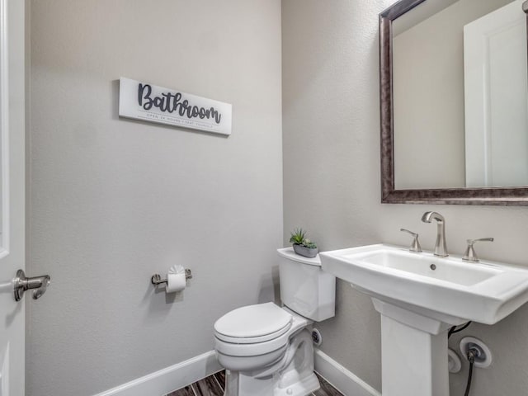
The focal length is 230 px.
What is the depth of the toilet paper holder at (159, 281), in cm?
133.0
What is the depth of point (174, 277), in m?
1.314
